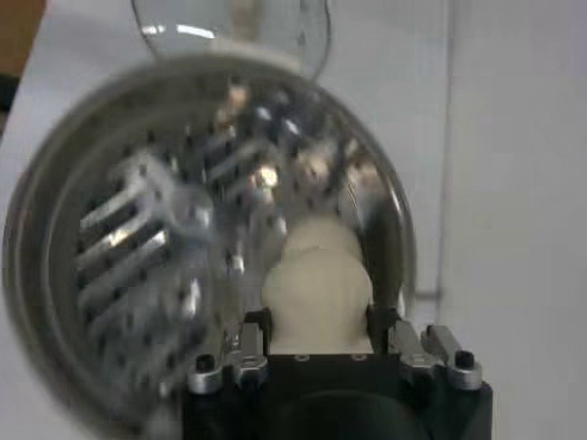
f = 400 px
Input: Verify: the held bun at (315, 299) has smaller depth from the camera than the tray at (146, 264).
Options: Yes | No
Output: Yes
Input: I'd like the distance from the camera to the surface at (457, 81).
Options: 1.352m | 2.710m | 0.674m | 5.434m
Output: 0.674m
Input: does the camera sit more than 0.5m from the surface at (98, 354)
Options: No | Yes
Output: No
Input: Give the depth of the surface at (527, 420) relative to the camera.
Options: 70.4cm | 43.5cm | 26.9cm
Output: 43.5cm
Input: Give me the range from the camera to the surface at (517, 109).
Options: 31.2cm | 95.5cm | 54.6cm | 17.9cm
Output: 54.6cm
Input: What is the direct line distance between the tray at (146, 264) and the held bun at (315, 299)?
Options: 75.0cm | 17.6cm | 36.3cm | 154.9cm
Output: 17.6cm
